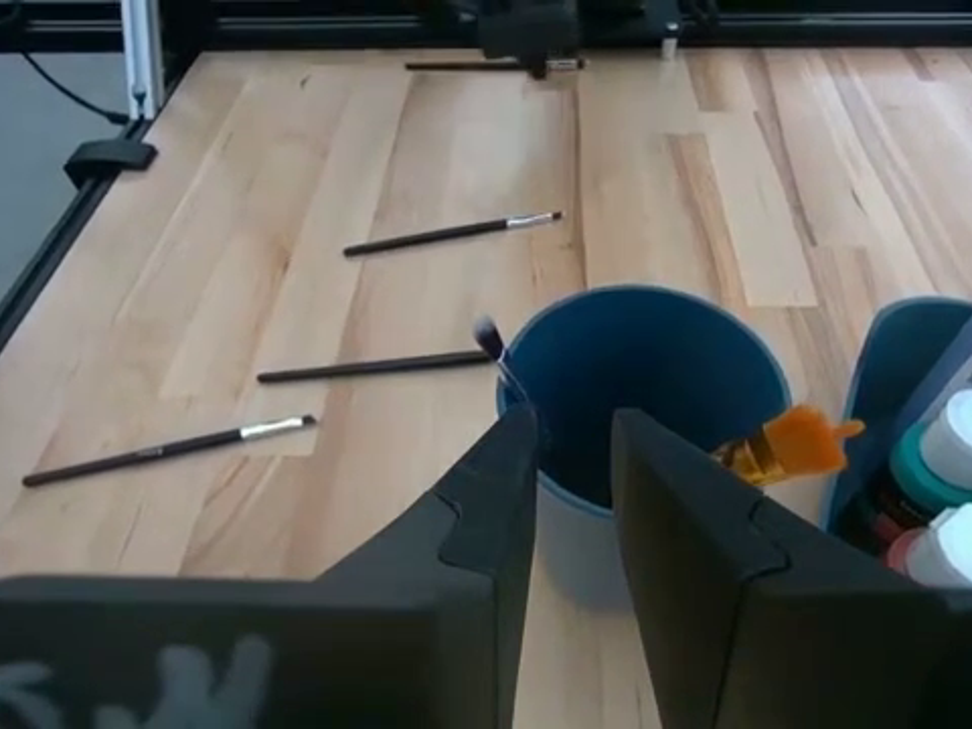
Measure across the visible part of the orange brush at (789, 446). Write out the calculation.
Physical size ≈ 1.4 cm
Endpoints: (783, 414), (795, 476)
Size in pixels = sqrt((795 - 783)^2 + (476 - 414)^2) = 63 px
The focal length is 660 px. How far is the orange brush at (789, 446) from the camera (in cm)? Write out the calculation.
Depth = focal length * physical size / size in pixels = 660 * 1.4 / 63 = 14.7 cm
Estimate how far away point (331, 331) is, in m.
0.371
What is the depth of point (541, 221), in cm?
42.6
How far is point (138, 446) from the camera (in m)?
0.326
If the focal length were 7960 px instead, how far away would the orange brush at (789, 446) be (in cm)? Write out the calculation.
Depth = focal length * physical size / size in pixels = 7960 * 1.4 / 63 = 176.9 cm
